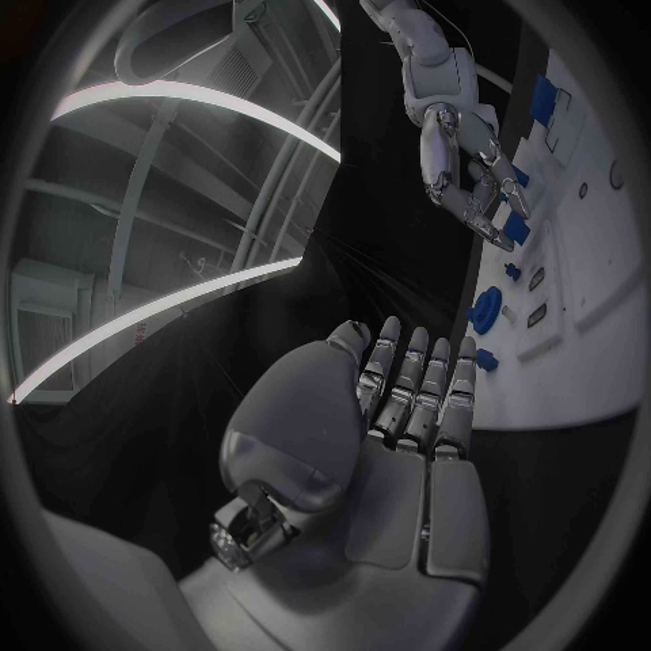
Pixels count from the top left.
Of point 365,212 and point 170,282, the more distant from the viewpoint is point 170,282.
Comparing point 209,305 and point 176,347, the more distant object is point 209,305.
Between point 247,167 and point 398,270, the one lying at greater depth is point 247,167.
In camera coordinates, point 172,406 has a depth of 0.51 m.
The estimated distance from point 170,282 to point 365,212 is 2.38 m.
